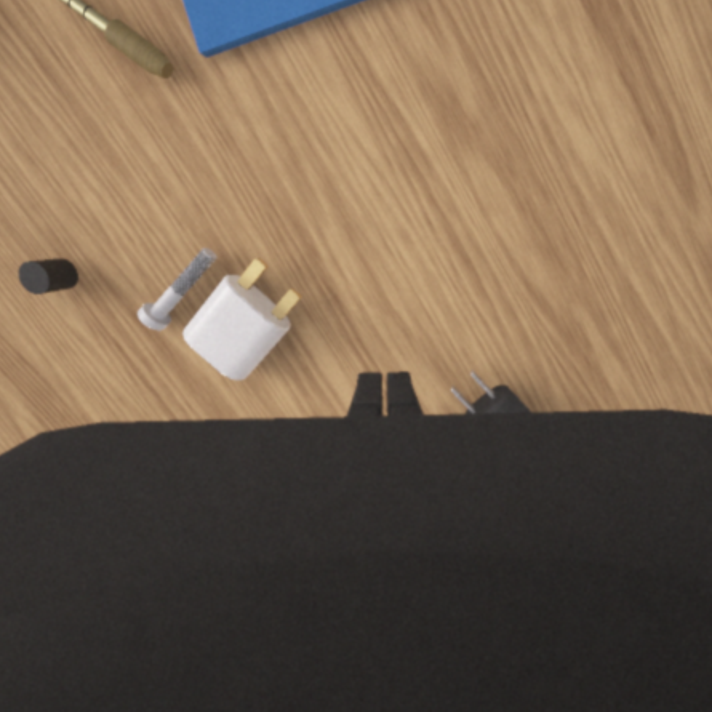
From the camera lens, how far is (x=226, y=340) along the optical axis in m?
0.212

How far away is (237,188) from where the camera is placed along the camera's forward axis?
209 mm

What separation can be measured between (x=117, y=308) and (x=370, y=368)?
0.145 meters

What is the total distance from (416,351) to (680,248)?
13.1 cm

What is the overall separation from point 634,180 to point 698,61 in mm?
49

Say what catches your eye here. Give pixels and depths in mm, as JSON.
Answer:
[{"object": "cap", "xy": [47, 276], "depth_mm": 223}, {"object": "bolt", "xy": [175, 295], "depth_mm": 222}, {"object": "plug", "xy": [239, 324], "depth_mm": 208}]

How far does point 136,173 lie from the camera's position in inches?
8.54

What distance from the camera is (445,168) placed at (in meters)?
0.188

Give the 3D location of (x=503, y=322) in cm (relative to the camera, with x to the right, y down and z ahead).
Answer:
(7.5, -1.7, 20.5)

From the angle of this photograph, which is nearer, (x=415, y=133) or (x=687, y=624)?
(x=687, y=624)

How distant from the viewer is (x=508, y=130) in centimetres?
17.8

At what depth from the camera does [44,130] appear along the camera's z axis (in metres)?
0.219

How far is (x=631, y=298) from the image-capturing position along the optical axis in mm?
189

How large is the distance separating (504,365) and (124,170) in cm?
21.8

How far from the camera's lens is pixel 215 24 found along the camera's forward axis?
0.183m

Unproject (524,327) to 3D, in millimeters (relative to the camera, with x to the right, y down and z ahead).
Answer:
(86, -15, 203)
